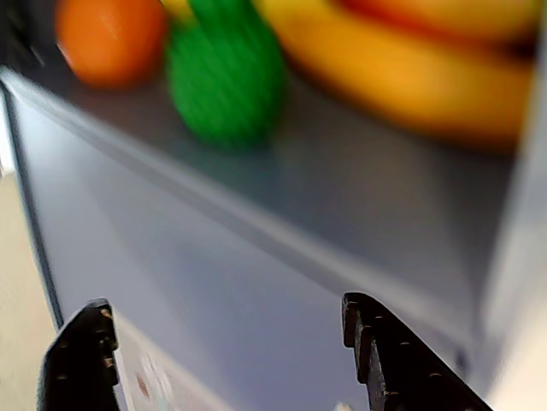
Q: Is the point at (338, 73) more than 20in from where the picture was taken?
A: no
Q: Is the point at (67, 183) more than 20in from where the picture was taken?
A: no
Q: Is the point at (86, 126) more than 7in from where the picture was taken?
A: yes
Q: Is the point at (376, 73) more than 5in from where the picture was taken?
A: yes
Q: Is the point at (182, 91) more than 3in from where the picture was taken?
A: yes
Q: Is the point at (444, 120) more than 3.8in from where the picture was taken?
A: yes
